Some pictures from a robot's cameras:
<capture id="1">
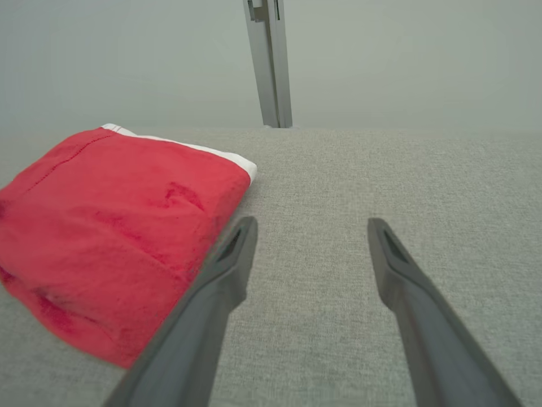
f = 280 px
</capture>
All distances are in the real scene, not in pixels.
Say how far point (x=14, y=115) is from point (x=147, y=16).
562 mm
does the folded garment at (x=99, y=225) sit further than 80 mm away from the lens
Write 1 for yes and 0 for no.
1
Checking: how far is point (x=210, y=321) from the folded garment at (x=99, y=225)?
141 mm
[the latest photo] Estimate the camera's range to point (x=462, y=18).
479 mm
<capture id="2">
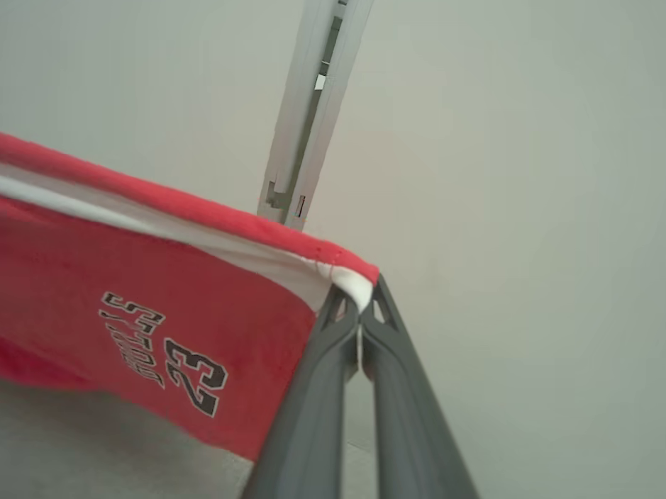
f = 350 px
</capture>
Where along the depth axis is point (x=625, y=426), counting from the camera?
513 mm
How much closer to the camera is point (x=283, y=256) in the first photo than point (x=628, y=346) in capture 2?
275 mm
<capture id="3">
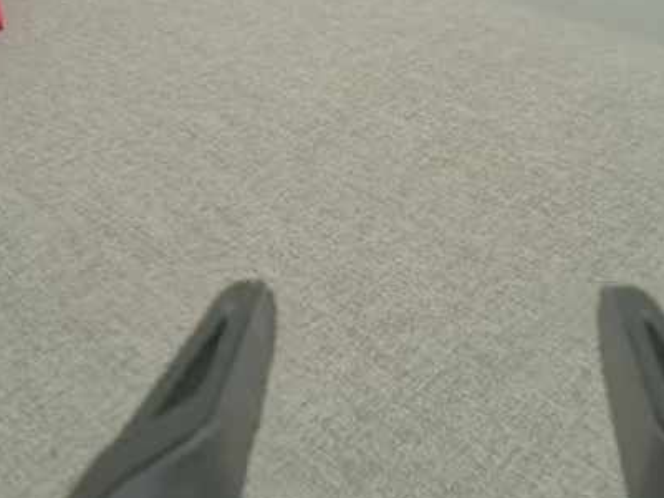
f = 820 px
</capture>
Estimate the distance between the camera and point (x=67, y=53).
364 mm
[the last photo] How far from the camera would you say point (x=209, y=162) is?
277 mm
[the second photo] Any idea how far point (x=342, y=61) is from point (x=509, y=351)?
485 mm
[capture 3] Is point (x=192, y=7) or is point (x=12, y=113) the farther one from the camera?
Point (x=192, y=7)
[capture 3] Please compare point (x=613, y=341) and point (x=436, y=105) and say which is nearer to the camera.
Point (x=613, y=341)
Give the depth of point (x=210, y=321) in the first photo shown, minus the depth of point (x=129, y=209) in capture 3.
-190 mm
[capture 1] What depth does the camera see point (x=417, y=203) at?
229 mm
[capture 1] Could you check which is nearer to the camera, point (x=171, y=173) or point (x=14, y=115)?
Point (x=171, y=173)
